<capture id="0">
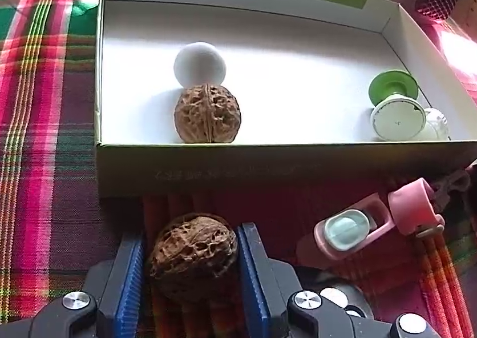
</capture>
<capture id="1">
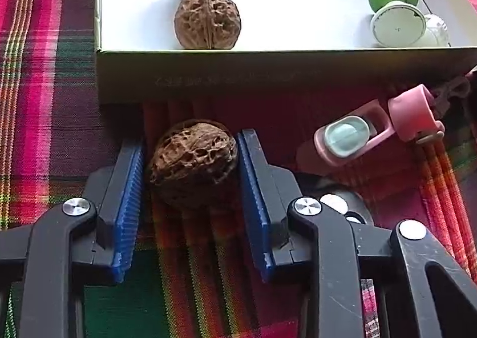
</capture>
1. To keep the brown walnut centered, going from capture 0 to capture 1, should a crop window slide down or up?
up
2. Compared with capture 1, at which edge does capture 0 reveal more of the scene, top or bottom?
top
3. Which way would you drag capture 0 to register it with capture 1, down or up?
up
